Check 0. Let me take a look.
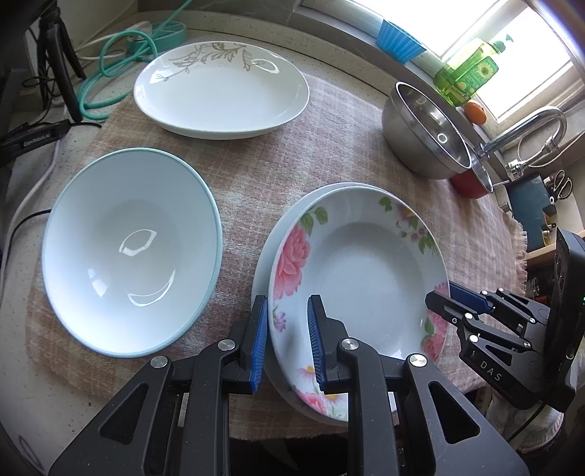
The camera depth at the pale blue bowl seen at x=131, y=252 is 4.6 in.
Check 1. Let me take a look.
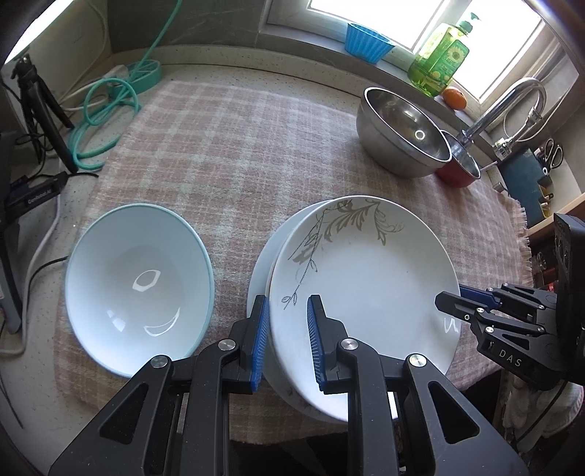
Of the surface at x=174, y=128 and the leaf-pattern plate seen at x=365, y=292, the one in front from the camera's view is the leaf-pattern plate seen at x=365, y=292.
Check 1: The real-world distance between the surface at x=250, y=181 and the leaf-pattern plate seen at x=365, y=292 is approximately 5.9 in.
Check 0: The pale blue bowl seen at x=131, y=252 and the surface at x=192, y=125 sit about 5.1 in from each other.
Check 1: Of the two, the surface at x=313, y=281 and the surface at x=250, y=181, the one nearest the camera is the surface at x=313, y=281.
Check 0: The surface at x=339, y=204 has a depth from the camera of 6.3 in.
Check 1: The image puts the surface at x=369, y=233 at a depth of 7.4 in.
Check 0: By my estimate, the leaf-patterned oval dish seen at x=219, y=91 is 7.7 in from the camera.
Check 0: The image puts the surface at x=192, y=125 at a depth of 6.9 in.
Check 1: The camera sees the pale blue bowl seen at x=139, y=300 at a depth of 5.3 in.
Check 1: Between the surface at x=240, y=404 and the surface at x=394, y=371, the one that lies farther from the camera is the surface at x=240, y=404.
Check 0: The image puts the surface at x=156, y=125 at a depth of 6.4 in.
